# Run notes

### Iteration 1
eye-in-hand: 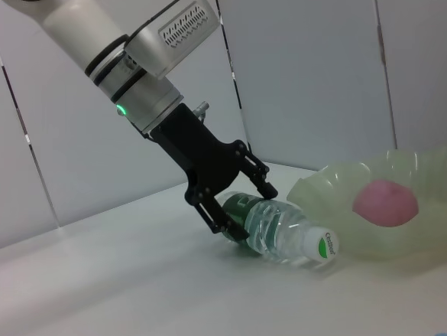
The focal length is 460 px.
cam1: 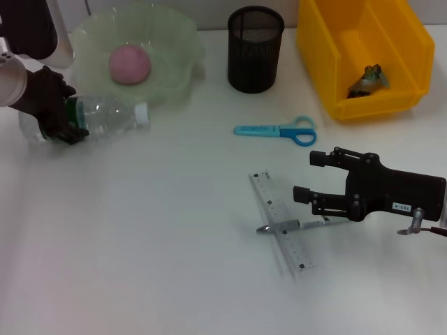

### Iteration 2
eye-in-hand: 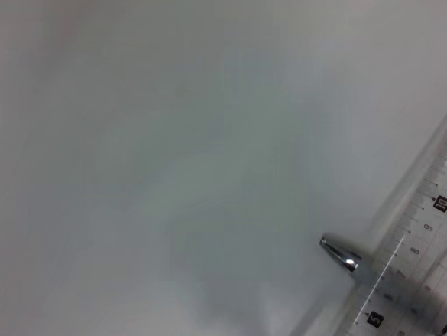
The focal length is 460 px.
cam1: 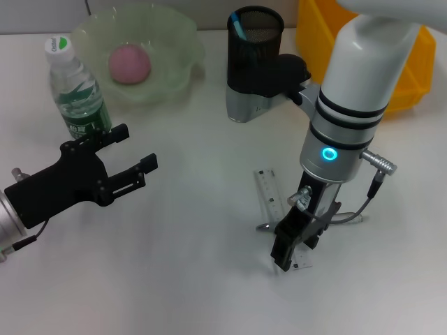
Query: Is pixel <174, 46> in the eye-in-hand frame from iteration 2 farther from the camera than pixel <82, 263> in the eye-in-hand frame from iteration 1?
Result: No
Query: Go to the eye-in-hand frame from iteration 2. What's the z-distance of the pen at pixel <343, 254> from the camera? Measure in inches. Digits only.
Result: 7.3
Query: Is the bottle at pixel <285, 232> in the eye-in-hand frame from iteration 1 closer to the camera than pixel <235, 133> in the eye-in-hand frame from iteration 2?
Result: No
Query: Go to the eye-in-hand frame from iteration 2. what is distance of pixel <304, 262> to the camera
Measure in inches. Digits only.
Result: 7.5
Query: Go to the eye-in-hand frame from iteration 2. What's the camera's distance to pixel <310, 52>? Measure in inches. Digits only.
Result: 7.1
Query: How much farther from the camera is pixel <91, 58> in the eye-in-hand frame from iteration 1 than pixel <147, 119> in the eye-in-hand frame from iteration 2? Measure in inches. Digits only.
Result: 8.5
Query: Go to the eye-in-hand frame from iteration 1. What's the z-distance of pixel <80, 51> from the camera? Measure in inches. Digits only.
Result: 16.5
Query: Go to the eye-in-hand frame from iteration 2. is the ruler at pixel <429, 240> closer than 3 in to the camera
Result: No
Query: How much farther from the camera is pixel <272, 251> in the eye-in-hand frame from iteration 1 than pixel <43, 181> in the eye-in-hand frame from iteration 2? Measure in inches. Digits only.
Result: 9.9
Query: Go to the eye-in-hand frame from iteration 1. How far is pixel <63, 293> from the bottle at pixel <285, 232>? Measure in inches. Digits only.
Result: 10.8
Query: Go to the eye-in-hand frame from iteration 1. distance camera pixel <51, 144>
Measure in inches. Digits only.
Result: 31.7
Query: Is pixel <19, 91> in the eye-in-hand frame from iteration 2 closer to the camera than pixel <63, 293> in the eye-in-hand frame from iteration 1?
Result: Yes
